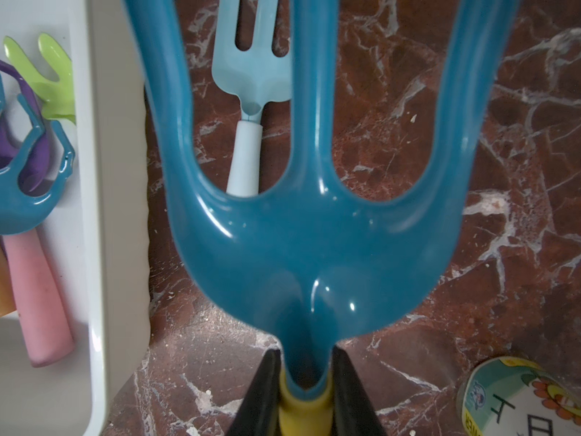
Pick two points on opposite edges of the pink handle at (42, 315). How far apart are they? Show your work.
Actual size ~ 9.6 cm
Edges: (22, 233), (54, 362)
Size in the image = sqrt((54 - 22)**2 + (362 - 233)**2) = 133 px
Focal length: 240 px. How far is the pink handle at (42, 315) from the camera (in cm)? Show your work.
Depth = focal length * actual size / size in the image = 240 * 9.6 / 133 = 17.3 cm
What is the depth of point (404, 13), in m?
0.170
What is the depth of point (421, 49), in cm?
17.4
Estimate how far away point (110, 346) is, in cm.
14.3
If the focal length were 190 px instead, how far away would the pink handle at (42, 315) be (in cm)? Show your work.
Depth = focal length * actual size / size in the image = 190 * 9.6 / 133 = 13.7 cm
